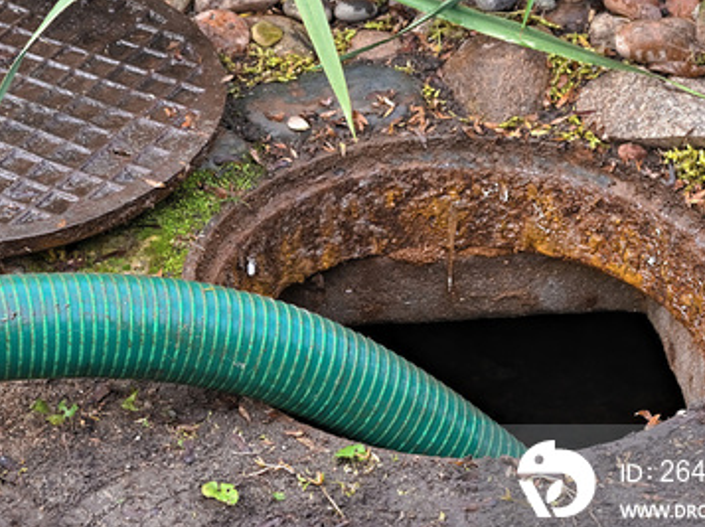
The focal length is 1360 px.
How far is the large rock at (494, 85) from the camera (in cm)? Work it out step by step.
Edge pixels: (442, 79), (549, 79)
Physical size ≈ 26.4 cm
Size in pixels = 549 - 442 = 107 px
Depth = focal length · physical size / size in pixels = 1360 · 26.4 / 107 = 335.6 cm
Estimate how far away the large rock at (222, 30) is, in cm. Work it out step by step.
Edge pixels: (197, 26), (250, 26)
Physical size ≈ 13.7 cm
Size in pixels = 250 - 197 = 53 px
Depth = focal length · physical size / size in pixels = 1360 · 13.7 / 53 = 351.5 cm
